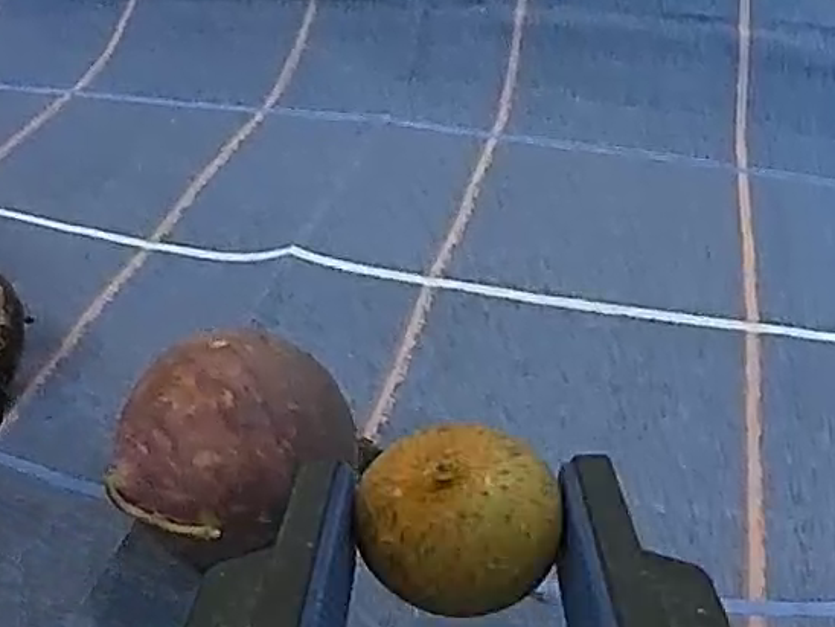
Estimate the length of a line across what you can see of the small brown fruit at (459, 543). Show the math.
Physical size ≈ 2.4 cm
Endpoints: (459, 424), (459, 618)
Apparent size = 618 - 424 = 194 px
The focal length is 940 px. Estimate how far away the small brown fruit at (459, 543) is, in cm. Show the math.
Depth = focal length * physical size / apparent size = 940 * 2.4 / 194 = 11.6 cm
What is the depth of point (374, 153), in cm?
32.2
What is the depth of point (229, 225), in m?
0.28
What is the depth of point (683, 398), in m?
0.22
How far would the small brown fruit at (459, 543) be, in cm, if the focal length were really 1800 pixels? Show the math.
Depth = focal length * physical size / apparent size = 1800 * 2.4 / 194 = 22.3 cm
